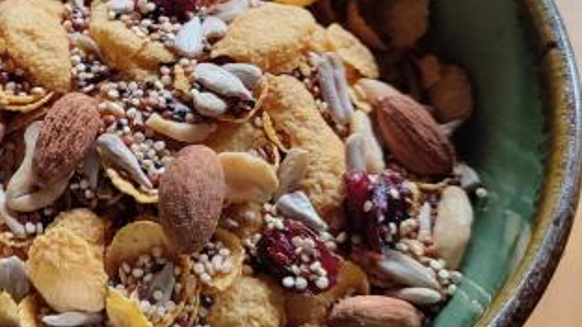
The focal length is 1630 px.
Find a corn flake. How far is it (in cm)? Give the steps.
Location: (268, 38)
Endpoints: (212, 51), (313, 28)
Size in the image = sqrt((313 - 212)^2 + (51 - 28)^2) = 104 px
Real size ≈ 2.1 cm
Depth = focal length * real size / size in the image = 1630 * 2.1 / 104 = 32.9 cm
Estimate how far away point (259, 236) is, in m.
0.325
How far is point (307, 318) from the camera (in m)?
0.325
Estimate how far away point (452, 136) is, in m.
0.351
